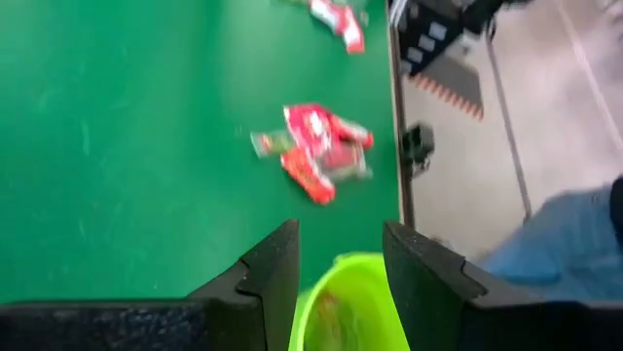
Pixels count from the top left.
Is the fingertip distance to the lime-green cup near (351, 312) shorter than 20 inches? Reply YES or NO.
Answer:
YES.
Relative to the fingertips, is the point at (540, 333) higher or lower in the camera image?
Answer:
Lower.
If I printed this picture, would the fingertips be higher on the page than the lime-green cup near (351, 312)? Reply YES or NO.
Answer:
YES.
